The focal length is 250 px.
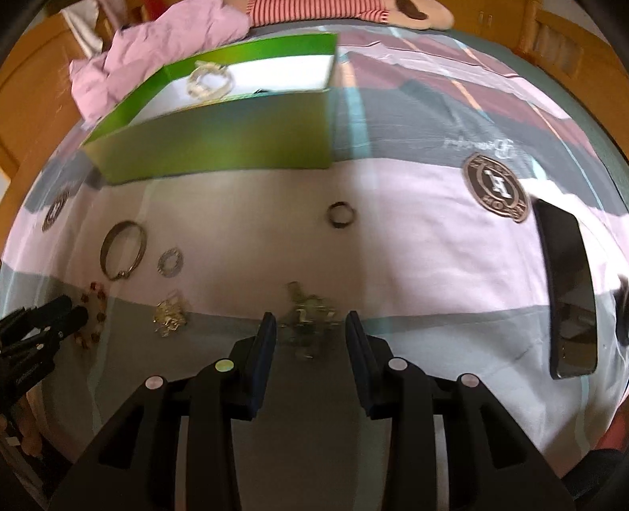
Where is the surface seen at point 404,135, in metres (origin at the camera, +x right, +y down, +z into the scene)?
(0.089, -0.119, 0.211)

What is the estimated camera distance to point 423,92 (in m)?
0.23

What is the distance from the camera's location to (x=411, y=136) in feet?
0.69

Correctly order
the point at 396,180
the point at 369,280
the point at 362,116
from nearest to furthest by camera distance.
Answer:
the point at 369,280, the point at 396,180, the point at 362,116

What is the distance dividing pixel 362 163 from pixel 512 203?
148mm

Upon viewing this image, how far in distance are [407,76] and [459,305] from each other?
11.35 inches

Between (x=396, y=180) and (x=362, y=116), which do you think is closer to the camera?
(x=396, y=180)

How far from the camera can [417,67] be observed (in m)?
0.31

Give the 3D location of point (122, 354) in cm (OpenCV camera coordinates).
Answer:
(-14.5, 7.4, 13.2)

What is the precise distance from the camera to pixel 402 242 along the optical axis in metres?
0.16

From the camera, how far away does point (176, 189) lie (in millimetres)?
200

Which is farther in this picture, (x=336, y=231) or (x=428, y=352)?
(x=336, y=231)

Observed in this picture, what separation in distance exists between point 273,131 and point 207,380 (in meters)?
0.16

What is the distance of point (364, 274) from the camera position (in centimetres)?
15.0

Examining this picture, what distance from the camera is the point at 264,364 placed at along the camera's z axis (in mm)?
87

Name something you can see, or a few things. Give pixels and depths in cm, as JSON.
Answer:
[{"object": "blurred trinket", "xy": [310, 316], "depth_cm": 14.0}]

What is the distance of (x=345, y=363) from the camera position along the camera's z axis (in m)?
0.13

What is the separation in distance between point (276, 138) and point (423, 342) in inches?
6.72
